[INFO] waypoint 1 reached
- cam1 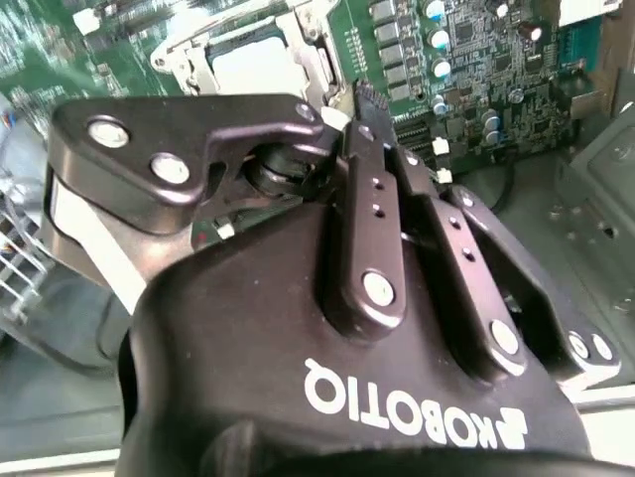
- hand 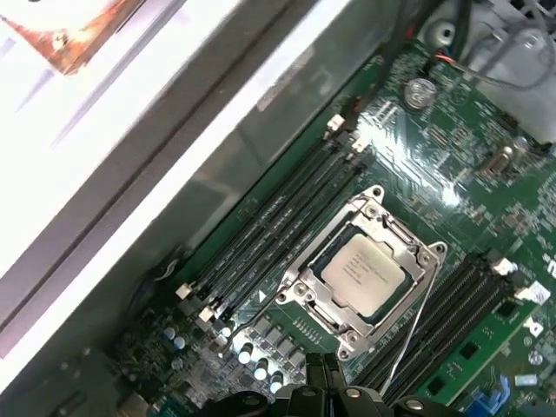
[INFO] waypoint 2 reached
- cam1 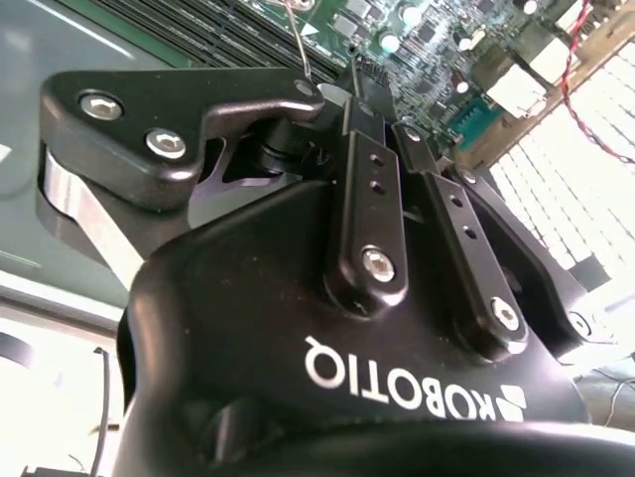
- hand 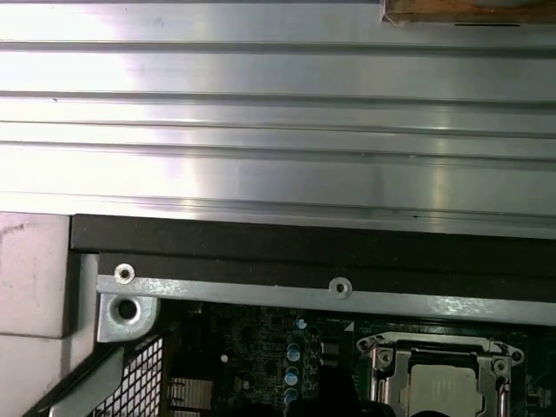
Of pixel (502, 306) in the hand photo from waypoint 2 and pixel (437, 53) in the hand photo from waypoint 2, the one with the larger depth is pixel (437, 53) in the hand photo from waypoint 2.
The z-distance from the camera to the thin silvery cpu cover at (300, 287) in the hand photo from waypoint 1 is 0.22 m.
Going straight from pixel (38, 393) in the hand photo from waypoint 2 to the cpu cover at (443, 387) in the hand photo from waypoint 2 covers 0.21 m.
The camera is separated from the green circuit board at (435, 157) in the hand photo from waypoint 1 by 0.23 m.
